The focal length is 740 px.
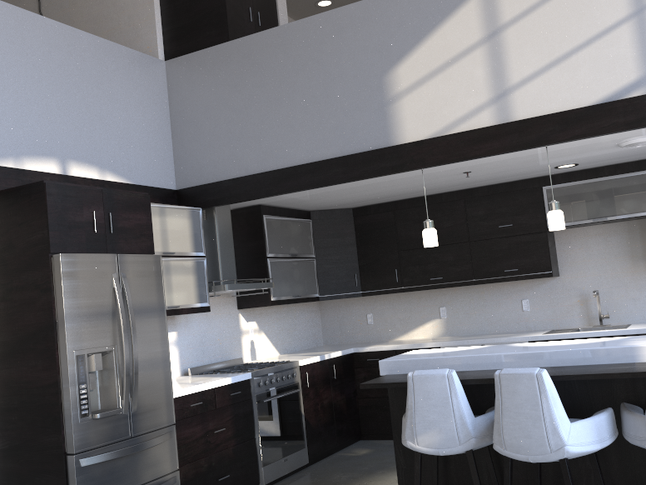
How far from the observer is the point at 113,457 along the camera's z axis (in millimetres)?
4140

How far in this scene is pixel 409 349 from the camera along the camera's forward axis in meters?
6.89

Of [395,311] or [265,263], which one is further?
[395,311]

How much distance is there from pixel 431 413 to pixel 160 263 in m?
2.02

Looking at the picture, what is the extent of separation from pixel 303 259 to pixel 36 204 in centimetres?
336

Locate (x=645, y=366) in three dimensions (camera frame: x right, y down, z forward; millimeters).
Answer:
(1625, 623, 3731)

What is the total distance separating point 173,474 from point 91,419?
2.62 feet

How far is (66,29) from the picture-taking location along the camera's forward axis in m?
5.23

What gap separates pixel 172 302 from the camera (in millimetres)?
5346

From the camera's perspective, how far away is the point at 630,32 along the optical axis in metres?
4.51

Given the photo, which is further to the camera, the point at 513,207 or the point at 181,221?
the point at 513,207

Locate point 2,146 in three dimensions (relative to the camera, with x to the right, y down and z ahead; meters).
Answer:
(-2.01, -0.60, 4.62)

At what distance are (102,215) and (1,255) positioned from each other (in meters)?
0.61

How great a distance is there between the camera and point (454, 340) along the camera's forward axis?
6757mm

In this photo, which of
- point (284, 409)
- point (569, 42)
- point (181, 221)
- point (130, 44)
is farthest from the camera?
point (130, 44)

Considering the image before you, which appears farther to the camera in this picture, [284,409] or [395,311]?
[395,311]

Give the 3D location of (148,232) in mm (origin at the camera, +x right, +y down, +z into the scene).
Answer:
(-1138, -68, 4808)

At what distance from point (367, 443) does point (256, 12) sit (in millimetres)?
4041

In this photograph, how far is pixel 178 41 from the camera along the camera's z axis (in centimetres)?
619

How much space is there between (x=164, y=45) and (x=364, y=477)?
3.89 meters

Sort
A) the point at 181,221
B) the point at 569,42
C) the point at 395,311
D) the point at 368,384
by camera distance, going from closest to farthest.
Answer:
1. the point at 368,384
2. the point at 569,42
3. the point at 181,221
4. the point at 395,311

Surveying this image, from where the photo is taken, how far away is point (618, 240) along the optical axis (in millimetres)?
6687

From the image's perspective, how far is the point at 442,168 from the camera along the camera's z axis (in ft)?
18.8
